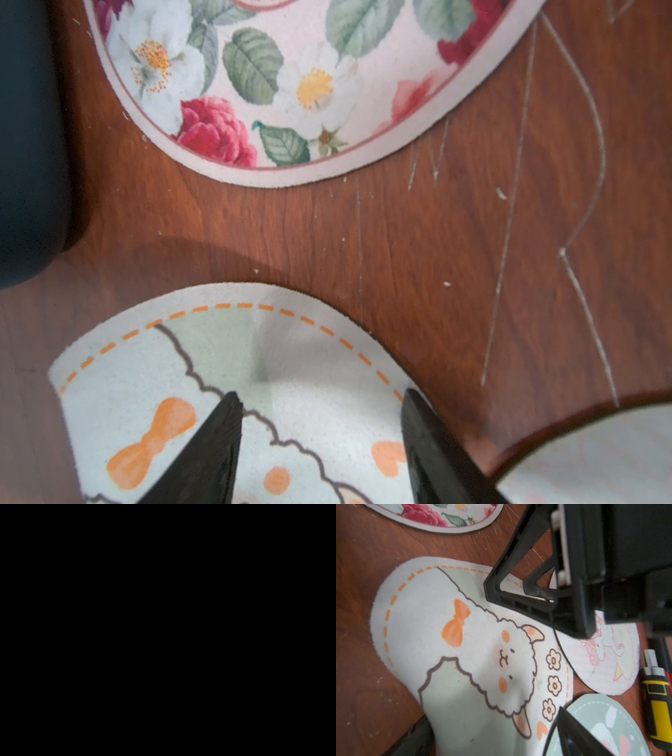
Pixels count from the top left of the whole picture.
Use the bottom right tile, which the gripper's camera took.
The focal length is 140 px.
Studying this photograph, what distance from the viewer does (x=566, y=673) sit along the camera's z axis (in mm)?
154

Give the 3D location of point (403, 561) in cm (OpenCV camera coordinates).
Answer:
(-8.1, -5.2, 11.2)

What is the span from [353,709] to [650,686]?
301 mm

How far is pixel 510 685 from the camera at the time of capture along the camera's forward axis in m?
0.118

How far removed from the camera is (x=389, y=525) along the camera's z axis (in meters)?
0.114

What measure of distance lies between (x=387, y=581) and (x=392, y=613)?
1.06 inches

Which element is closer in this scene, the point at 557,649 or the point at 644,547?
the point at 644,547

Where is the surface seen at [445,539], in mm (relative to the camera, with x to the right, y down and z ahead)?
(-55, -79, 133)

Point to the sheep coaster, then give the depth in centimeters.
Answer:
(452,639), 10.0 centimeters

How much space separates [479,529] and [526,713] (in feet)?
0.577

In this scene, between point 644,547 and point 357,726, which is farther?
point 357,726

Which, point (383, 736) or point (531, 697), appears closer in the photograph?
point (383, 736)

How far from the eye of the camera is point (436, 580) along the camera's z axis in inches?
4.38

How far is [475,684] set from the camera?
3.89 inches

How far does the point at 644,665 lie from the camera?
219mm

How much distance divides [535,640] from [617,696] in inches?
5.25

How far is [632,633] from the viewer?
22.7cm

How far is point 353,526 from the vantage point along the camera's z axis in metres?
0.103
